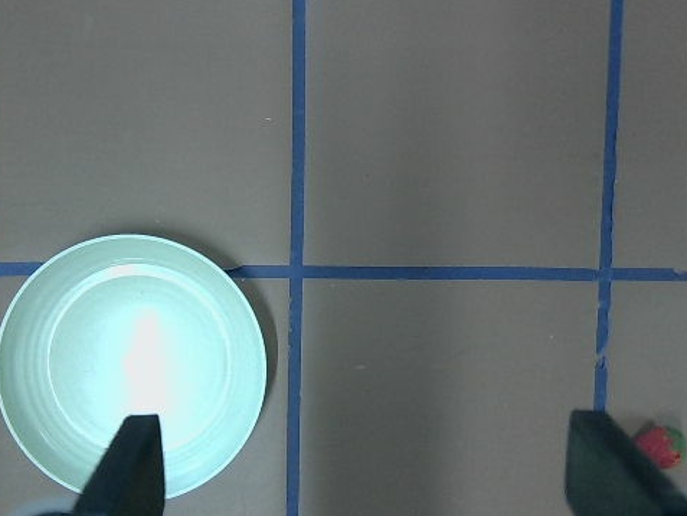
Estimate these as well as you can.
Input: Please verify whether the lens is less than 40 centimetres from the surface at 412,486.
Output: no
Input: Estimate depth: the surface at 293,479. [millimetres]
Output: 520 millimetres
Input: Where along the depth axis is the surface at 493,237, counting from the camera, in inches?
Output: 20.5 inches
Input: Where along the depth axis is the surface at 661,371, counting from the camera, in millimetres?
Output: 535 millimetres
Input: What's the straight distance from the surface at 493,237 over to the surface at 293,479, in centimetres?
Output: 24.3 centimetres
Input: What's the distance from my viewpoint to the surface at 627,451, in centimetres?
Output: 12.4 centimetres
